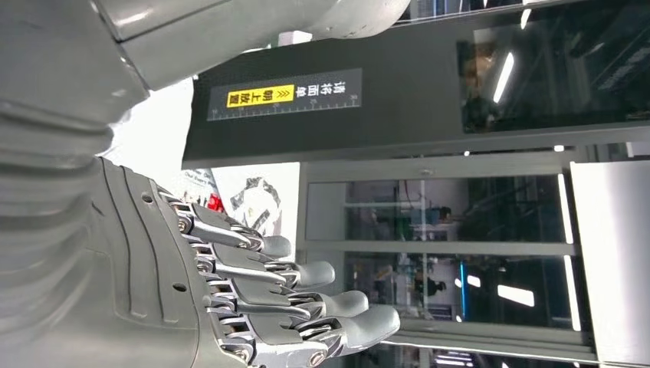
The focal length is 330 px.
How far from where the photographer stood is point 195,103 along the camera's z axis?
43.8cm

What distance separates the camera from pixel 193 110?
1.428 feet

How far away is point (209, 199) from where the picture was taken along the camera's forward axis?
52.6cm
